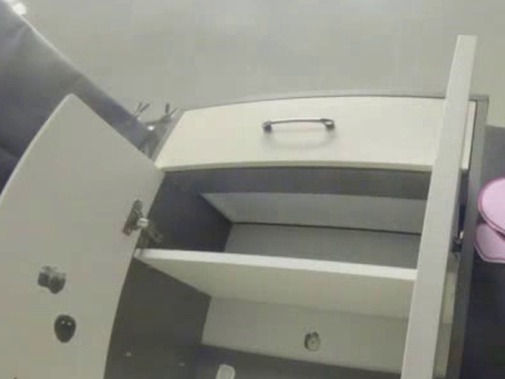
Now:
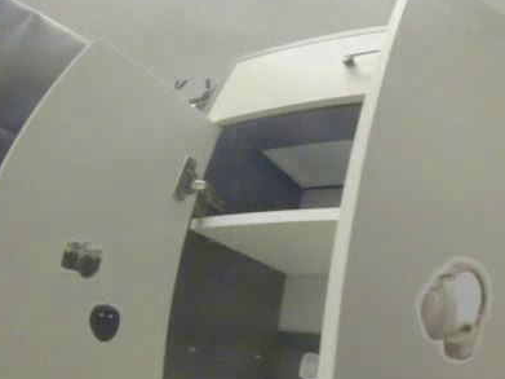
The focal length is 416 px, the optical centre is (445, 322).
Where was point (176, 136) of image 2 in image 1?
[128, 178]
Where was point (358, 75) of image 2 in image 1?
[273, 143]
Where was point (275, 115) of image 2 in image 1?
[212, 169]
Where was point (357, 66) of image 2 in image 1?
[274, 133]
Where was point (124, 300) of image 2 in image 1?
[80, 313]
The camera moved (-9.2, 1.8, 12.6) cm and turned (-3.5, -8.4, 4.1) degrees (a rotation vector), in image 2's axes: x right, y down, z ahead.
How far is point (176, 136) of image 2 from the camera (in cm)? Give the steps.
Match in image 1: (128, 178)
Lens distortion: too large to triangulate
Depth ≈ 35.8 cm
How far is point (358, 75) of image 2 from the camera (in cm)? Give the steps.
Match in image 1: (273, 143)
Lens distortion: too large to triangulate
Depth ≈ 40.0 cm
